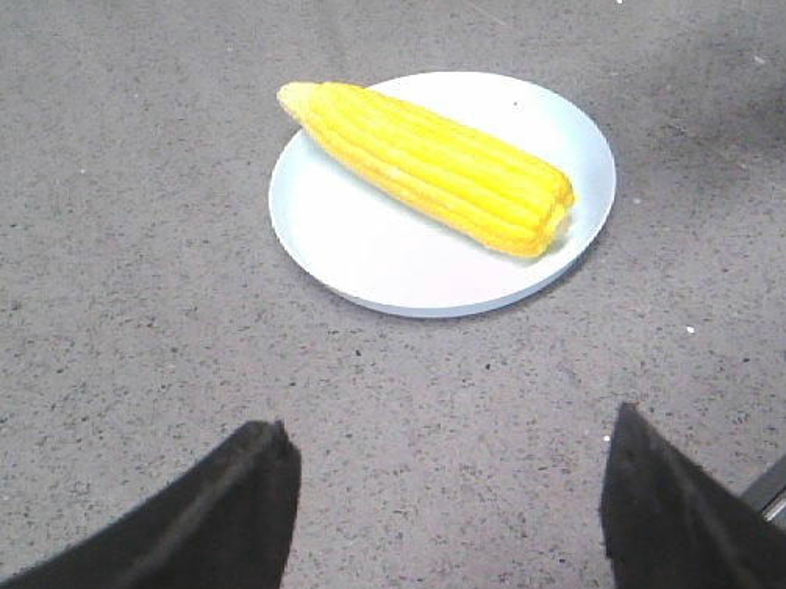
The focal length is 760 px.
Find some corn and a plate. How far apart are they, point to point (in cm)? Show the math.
Corn: at (447, 169), depth: about 37.3 cm
Plate: at (372, 250), depth: about 39.5 cm
Offset in the image plane: about 5.4 cm
Depth offset = 39.5 - 37.3 = 2.2 cm
Distance = sqrt(offset in the image plane^2 + depth offset^2) = sqrt(5.4^2 + 2.2^2) = 5.8 cm
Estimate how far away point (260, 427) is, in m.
0.110
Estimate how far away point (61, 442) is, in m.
0.342
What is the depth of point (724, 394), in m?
0.329
